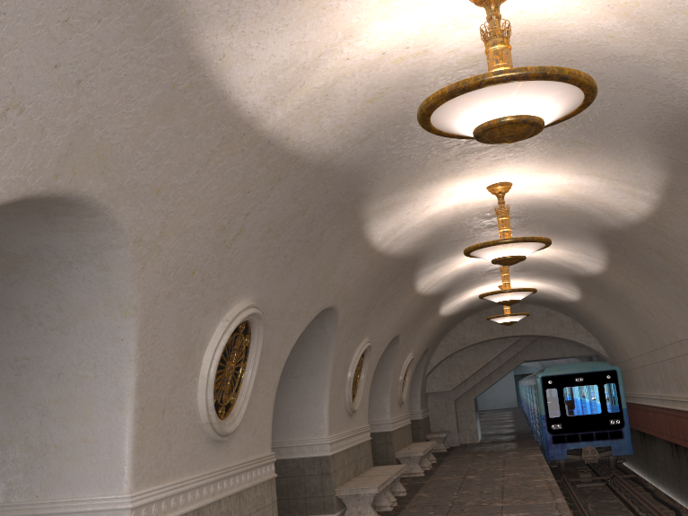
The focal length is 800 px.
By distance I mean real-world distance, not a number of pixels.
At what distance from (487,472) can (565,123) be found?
1073cm

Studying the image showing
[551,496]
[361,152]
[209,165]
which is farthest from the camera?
[551,496]

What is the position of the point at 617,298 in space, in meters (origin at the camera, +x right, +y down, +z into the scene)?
(5.28, 0.78, 15.32)

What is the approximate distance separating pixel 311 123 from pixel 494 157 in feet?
10.2

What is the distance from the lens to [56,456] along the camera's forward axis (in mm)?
5429

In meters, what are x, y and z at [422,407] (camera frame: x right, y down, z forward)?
(2.26, 4.34, 23.08)

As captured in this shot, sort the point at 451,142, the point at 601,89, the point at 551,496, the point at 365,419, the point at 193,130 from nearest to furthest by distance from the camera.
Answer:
the point at 193,130 → the point at 601,89 → the point at 451,142 → the point at 551,496 → the point at 365,419

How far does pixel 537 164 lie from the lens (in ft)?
27.9

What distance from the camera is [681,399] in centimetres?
1437

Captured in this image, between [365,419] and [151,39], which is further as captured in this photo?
[365,419]

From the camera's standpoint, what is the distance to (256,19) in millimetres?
4126

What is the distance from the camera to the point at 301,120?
5.48m

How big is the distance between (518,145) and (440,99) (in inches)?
149

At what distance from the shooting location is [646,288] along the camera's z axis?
1283cm

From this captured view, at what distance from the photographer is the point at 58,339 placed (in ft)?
17.3

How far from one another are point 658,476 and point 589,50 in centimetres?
1552

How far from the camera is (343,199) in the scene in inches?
292

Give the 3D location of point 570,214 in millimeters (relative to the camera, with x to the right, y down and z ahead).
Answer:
(3034, -591, 10655)

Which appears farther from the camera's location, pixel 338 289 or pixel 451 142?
pixel 338 289

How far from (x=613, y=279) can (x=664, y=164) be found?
686 cm

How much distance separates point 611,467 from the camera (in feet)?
69.6

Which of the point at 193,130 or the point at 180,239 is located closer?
the point at 193,130

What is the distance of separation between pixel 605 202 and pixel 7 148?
7664 millimetres
